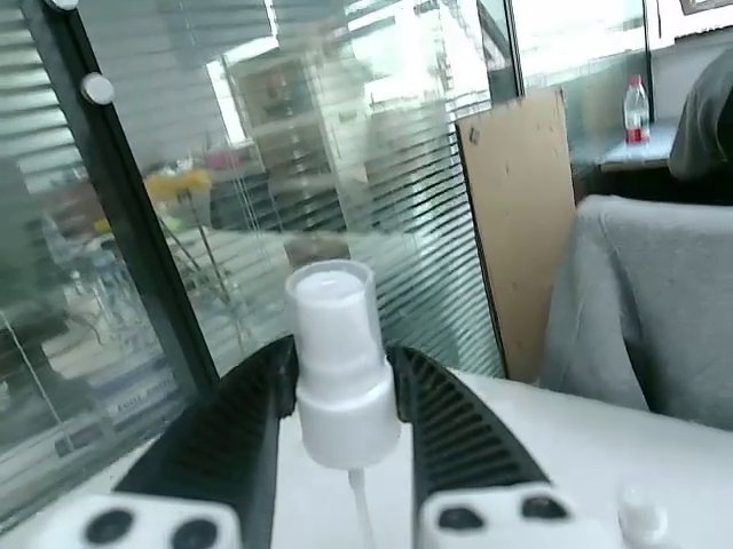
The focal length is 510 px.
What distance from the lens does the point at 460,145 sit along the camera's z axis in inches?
38.42

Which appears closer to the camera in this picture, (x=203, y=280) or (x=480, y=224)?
(x=203, y=280)

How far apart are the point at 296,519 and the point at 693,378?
378 millimetres

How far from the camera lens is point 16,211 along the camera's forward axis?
0.53m

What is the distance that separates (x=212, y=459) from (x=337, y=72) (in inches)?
31.27

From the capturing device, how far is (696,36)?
1662 mm

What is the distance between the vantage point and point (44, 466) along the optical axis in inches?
23.26

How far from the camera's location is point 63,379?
59.1 cm

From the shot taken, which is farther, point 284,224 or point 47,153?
point 284,224

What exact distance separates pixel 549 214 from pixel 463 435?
117.3 centimetres

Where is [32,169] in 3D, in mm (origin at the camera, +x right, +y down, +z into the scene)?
(-359, -110, 539)

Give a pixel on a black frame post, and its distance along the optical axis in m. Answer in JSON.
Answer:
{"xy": [116, 195], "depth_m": 0.598}

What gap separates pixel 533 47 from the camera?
1167 millimetres

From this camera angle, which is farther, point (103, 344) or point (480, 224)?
point (480, 224)

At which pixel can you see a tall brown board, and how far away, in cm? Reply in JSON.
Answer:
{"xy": [521, 219], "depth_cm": 112.2}

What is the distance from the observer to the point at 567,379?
55.3cm

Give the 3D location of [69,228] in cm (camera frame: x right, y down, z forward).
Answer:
(-34.1, -5.2, 57.5)

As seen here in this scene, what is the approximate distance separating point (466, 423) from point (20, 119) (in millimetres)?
600

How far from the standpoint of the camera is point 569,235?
0.48 metres
